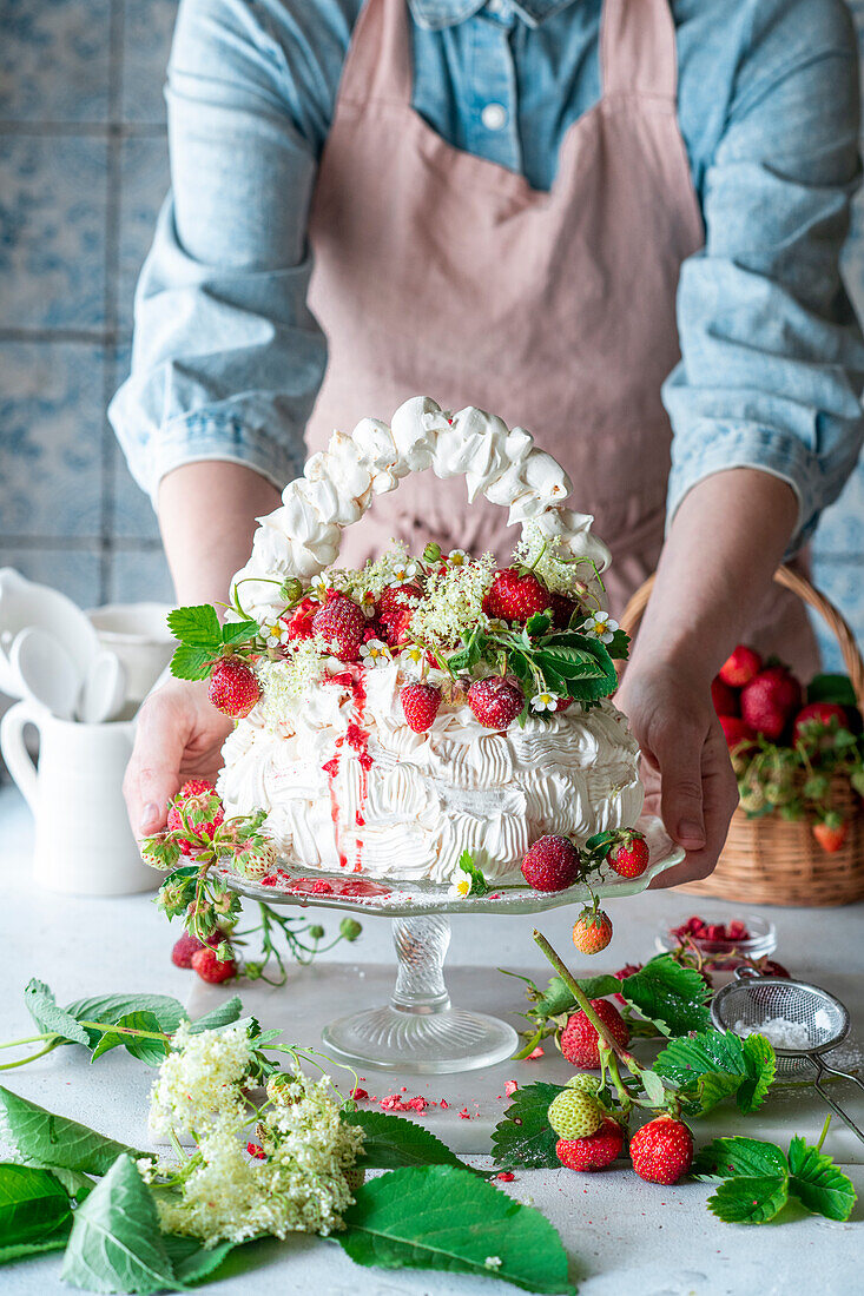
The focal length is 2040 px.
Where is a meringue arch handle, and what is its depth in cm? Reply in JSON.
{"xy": [394, 462], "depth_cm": 107.5}
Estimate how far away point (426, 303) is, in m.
1.503
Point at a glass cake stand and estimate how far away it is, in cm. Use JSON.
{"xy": [426, 951], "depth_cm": 115.8}
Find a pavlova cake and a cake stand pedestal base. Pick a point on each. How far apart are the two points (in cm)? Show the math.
Pavlova cake: at (422, 666), depth ≈ 106.3 cm
Cake stand pedestal base: at (421, 1015), depth ≈ 116.3 cm
Gap in the image plane ≈ 20.0 cm
Depth gap = 116.3 - 106.3 = 10.0 cm
Distance = √(gap in the image plane² + depth gap²) = √(20.0² + 10.0²) = 22.4 cm
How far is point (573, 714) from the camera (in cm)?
108.6
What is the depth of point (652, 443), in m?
1.551
